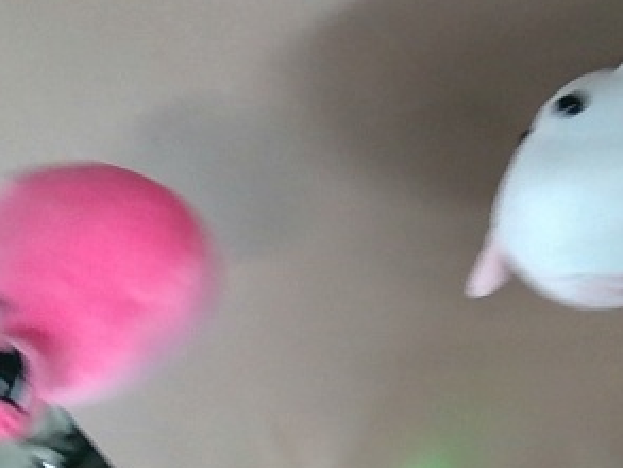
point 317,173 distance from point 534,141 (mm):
335
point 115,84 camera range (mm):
816
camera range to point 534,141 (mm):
397
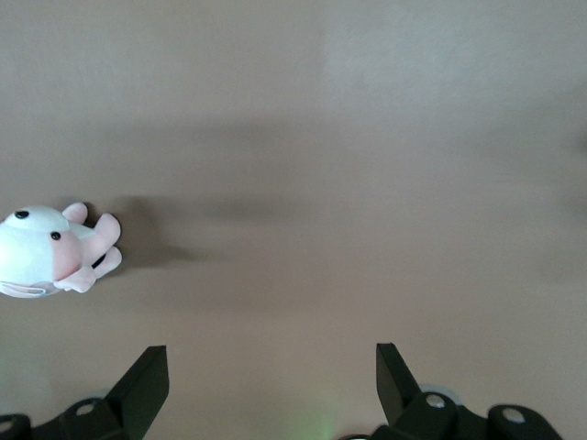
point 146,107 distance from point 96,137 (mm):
90
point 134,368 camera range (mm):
129
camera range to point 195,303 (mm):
590
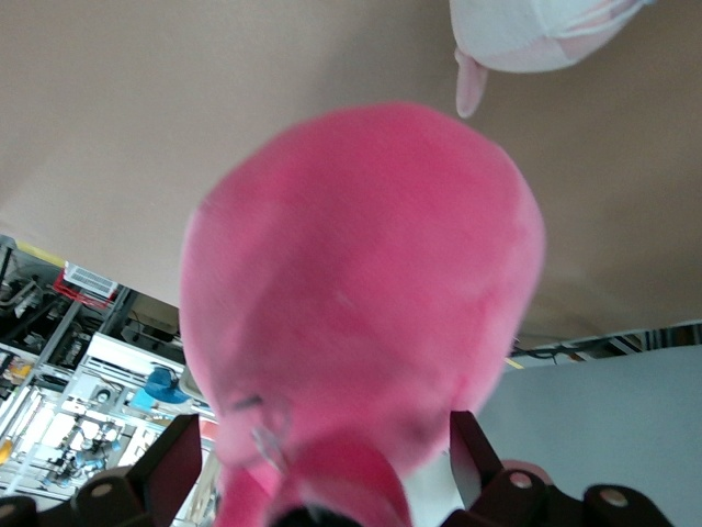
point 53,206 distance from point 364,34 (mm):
815
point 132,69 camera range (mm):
517
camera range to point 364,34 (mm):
407
